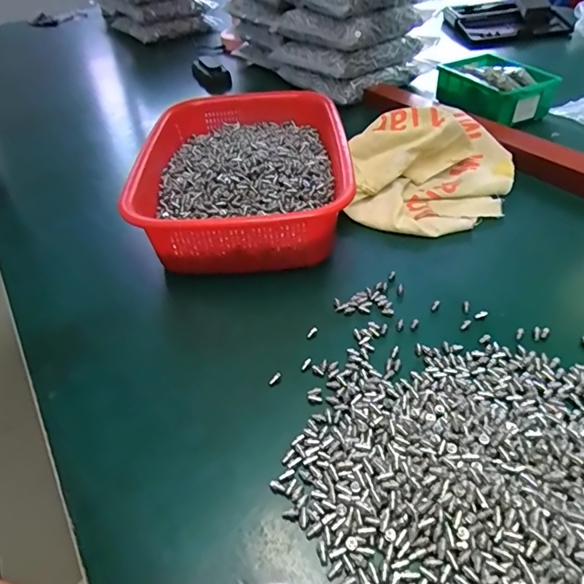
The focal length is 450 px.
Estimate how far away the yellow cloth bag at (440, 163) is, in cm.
48.9
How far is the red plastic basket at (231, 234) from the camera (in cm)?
48.5
